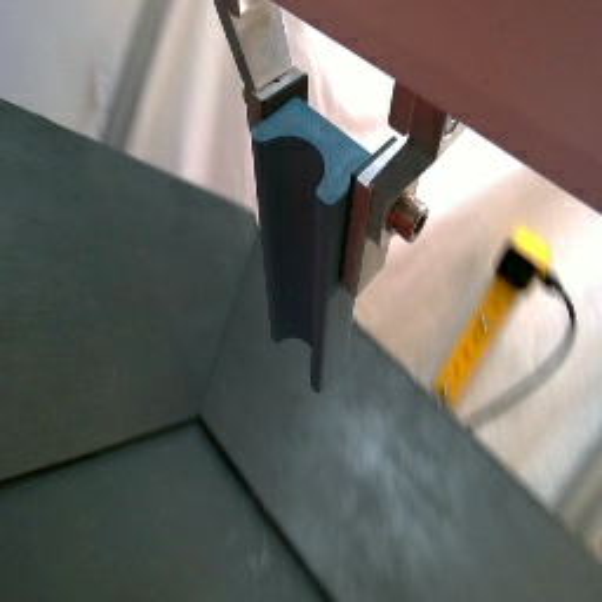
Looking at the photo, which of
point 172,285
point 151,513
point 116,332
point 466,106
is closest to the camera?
point 466,106

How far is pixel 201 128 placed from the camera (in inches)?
26.94

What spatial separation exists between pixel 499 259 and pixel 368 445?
22.1 centimetres

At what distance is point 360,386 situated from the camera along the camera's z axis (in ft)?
1.414

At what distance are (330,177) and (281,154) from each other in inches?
0.89

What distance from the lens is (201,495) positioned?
347 millimetres

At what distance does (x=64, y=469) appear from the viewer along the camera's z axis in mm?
287

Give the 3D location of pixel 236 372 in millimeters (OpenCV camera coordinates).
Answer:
(-68, 61, 436)

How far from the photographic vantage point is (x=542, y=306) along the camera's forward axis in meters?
0.461

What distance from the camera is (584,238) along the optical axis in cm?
43.5

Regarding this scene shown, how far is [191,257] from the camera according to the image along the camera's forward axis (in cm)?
42.2

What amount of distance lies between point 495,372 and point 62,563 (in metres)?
0.487

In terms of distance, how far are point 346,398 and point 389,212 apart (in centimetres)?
33.2

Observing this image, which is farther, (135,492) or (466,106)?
(135,492)

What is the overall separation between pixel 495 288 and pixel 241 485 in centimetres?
34.6

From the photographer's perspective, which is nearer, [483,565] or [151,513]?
[151,513]

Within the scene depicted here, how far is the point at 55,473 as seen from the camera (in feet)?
0.917

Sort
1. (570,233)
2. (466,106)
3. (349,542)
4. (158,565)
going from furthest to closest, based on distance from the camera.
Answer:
(570,233) → (349,542) → (158,565) → (466,106)

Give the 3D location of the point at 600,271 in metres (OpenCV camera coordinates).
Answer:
(0.361, -0.028, 0.429)

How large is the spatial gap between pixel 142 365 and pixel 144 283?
6.0 centimetres

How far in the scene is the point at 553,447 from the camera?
0.451 metres

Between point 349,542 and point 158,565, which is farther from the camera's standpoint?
point 349,542

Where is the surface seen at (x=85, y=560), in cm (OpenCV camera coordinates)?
(-14.2, 13.2, 24.9)
